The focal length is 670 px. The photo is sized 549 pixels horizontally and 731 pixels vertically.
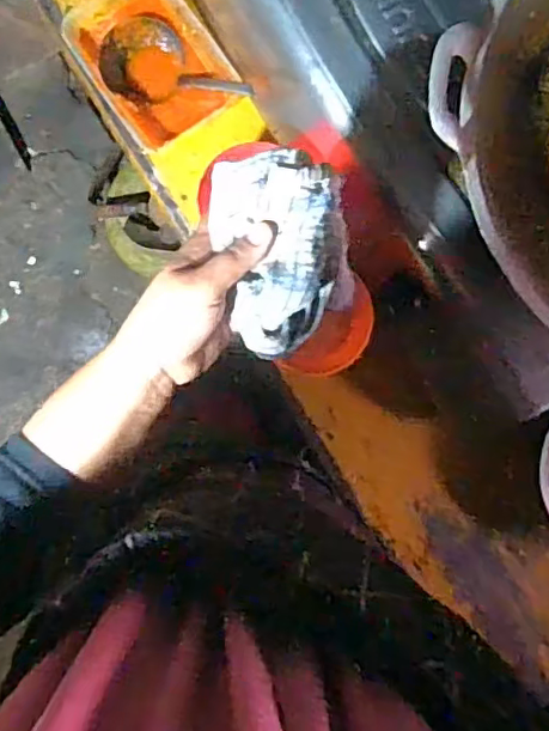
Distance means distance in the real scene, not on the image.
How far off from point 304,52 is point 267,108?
8.3 centimetres

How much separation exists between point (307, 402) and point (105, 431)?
35.6 centimetres

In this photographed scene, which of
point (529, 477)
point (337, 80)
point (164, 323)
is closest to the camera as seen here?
point (164, 323)

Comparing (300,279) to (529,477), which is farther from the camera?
(529,477)

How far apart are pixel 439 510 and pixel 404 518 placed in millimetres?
35

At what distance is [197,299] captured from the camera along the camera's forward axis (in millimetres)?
382

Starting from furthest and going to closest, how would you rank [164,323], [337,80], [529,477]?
[529,477], [337,80], [164,323]

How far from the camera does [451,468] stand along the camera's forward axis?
0.731 metres

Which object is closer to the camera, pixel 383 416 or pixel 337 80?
pixel 337 80

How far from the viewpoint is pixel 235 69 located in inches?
24.68

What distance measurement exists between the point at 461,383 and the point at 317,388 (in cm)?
13.9

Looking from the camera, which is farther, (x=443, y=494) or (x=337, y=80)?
(x=443, y=494)

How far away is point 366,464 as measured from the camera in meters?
0.740

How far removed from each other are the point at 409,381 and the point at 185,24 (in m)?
0.429

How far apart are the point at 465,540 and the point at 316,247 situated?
445 millimetres

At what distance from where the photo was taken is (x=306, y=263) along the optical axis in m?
0.400

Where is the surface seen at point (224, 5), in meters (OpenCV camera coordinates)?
(-0.048, -0.362, 0.624)

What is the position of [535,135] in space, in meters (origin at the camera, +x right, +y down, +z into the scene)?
(0.216, -0.194, 0.573)

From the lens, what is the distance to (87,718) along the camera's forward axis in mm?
216

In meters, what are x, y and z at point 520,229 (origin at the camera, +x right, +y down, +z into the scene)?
(0.202, -0.117, 0.581)

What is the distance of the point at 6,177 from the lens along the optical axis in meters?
1.292

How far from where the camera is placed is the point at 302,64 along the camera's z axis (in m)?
0.603

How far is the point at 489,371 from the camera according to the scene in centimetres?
68.3
